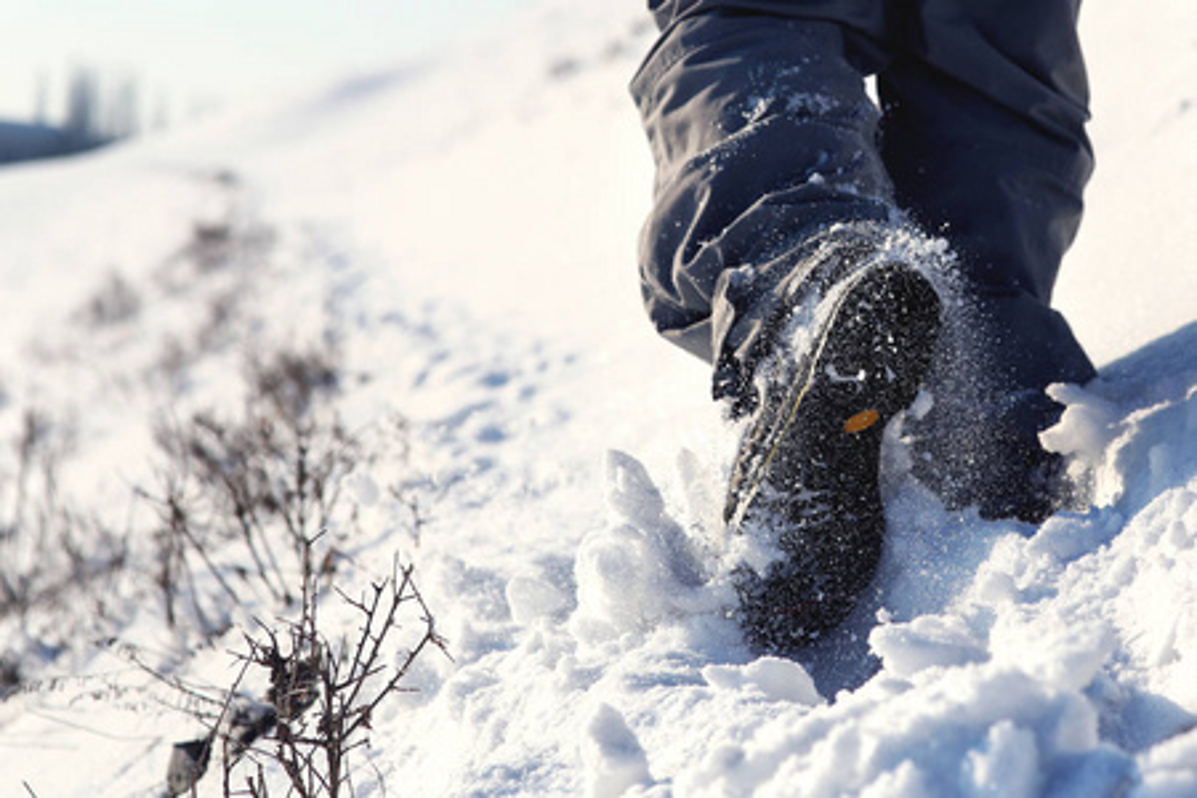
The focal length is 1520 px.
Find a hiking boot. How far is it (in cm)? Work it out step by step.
Location: (828, 453)
Edge pixels: (767, 650), (887, 262)
Apparent span = √((887 - 767)² + (650 - 262)²) = 406 px
Physical span ≈ 27.8 cm
Depth = focal length × physical span / apparent span = 1520 × 27.8 / 406 = 104.1 cm
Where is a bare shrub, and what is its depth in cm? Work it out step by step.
Location: (251, 488)
Edge pixels: (176, 623), (325, 352)
Apparent span = √((325 - 176)² + (623 - 352)²) = 309 px
Physical span ≈ 35.9 cm
Depth = focal length × physical span / apparent span = 1520 × 35.9 / 309 = 176.6 cm
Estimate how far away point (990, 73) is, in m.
1.222
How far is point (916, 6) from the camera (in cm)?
122.5
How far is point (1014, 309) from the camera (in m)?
1.172
